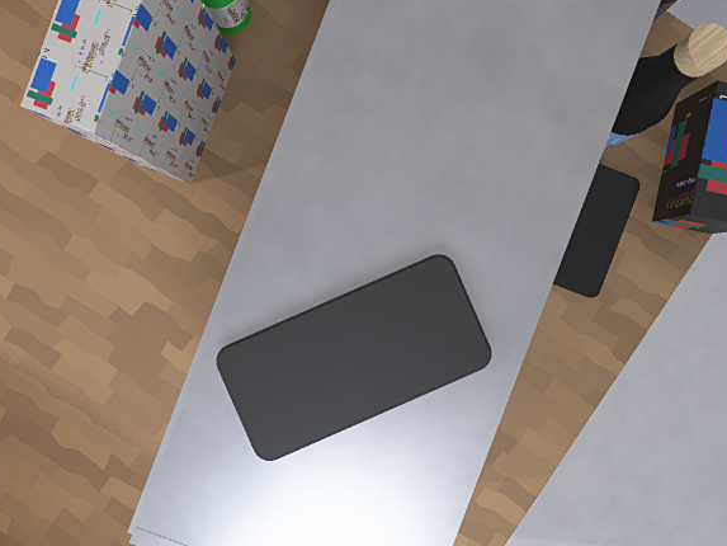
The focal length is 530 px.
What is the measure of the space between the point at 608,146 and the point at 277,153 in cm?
34.5

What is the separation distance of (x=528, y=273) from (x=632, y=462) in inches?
48.54

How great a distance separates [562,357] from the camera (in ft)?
1.921

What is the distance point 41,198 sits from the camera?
0.591 metres

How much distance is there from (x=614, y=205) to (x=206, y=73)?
0.451 metres

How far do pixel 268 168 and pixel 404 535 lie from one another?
9.72 inches

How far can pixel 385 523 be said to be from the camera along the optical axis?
1.090ft

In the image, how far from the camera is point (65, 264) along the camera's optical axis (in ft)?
1.937

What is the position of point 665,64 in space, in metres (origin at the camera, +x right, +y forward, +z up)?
(0.221, 0.385, 0.152)

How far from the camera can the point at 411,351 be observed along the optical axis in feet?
1.066

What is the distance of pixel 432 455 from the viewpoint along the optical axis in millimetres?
332

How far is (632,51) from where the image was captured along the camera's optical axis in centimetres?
33.4

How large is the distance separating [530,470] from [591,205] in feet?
0.991

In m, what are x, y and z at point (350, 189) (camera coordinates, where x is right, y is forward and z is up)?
(-0.008, 0.334, 0.052)

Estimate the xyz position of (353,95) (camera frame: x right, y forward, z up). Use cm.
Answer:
(-0.6, 33.5, 11.1)

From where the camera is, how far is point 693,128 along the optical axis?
1.775 feet

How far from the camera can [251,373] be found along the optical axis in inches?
12.81

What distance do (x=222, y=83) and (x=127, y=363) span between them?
324 millimetres
